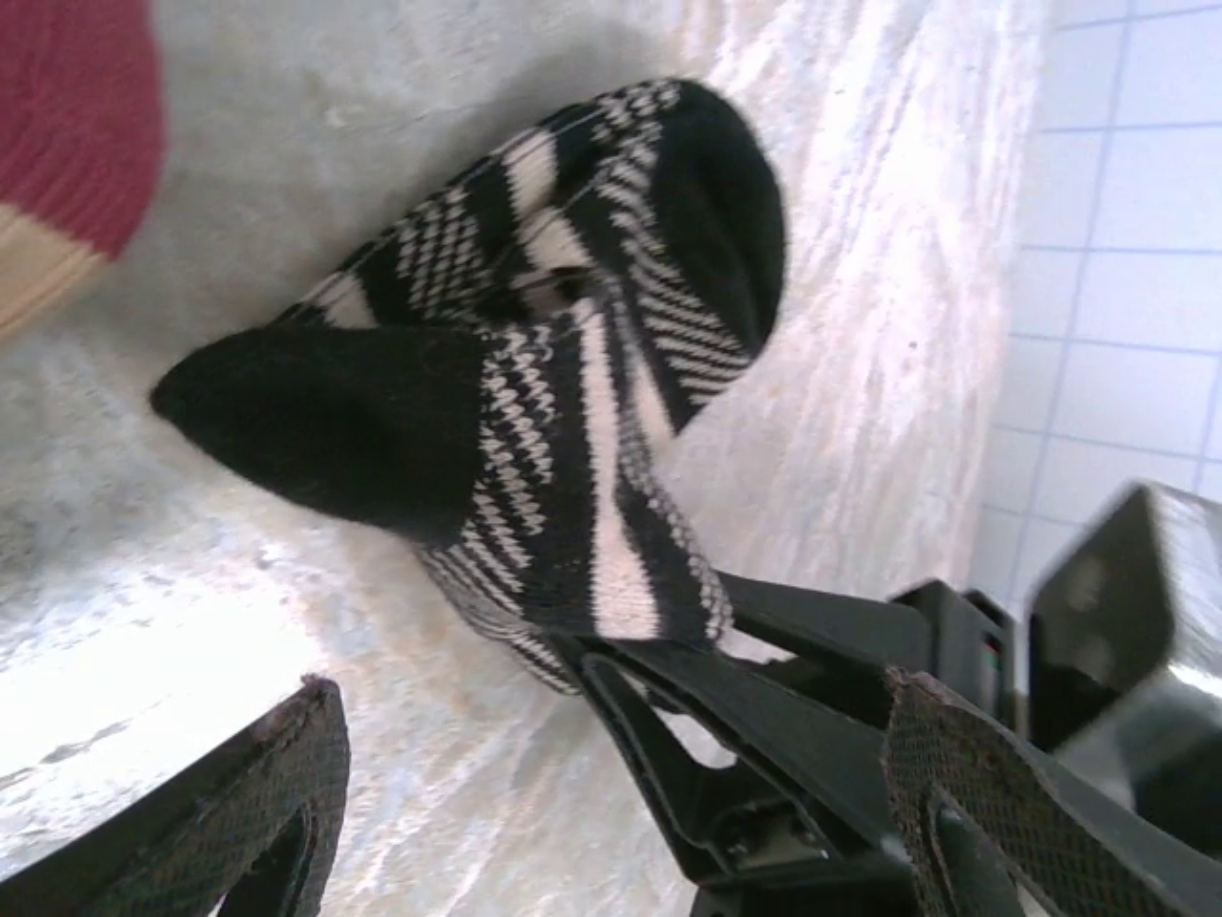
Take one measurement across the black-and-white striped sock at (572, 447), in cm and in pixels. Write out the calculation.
Physical span: about 10.0 cm
Endpoints: (412, 209), (706, 646)
Apparent span = sqrt((706 - 412)^2 + (646 - 209)^2) = 527 px
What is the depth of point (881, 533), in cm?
37.6
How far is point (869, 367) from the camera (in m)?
0.323
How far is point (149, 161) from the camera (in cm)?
8.5
